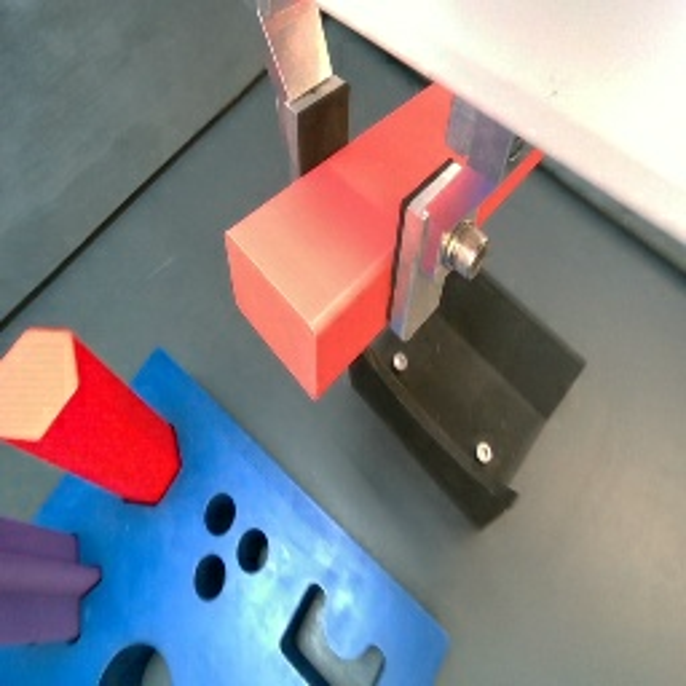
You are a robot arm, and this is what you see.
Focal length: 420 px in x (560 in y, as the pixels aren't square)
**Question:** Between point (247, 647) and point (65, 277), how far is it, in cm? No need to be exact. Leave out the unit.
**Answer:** 30

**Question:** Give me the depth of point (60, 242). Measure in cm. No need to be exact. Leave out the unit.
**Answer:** 37

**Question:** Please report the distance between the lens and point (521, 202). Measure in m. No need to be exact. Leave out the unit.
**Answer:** 0.37

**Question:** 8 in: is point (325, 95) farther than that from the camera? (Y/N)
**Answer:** N

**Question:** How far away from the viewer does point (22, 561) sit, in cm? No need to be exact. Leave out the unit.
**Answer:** 19

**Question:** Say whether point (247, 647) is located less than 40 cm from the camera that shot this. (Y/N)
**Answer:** Y

